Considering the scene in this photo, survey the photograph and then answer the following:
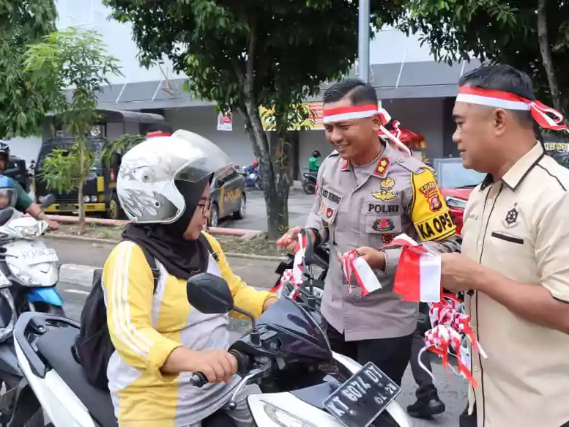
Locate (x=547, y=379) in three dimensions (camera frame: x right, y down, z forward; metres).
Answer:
(0.72, 0.45, 1.77)

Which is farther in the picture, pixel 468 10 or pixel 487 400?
pixel 468 10

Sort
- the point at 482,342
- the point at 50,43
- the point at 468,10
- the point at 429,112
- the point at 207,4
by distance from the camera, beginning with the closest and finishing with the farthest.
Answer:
the point at 482,342
the point at 468,10
the point at 207,4
the point at 50,43
the point at 429,112

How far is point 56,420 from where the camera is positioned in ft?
7.94

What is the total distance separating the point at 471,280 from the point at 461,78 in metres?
0.59

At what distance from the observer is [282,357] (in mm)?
1957

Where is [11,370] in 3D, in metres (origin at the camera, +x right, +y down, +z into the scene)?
(-1.41, 0.81, 3.32)

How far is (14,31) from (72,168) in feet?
13.2

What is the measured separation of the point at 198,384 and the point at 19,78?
1249cm

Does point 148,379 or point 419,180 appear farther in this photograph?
point 419,180

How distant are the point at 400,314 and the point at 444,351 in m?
0.85

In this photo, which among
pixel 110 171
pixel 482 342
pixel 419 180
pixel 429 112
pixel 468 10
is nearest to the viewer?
pixel 482 342

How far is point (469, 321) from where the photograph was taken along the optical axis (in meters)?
1.97

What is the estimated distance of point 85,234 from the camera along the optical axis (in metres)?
11.1

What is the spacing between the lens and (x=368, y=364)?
79.3 inches

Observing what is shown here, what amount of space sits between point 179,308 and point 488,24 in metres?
5.78

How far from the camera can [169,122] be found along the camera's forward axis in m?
25.7

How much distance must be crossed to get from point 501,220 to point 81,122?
9.95 metres

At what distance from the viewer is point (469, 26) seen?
269 inches

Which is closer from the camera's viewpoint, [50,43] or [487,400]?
[487,400]

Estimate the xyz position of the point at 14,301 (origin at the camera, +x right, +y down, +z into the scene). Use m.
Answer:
(-1.65, 0.54, 3.94)

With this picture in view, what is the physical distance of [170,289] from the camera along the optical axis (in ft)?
6.89

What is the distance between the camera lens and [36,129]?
1312cm
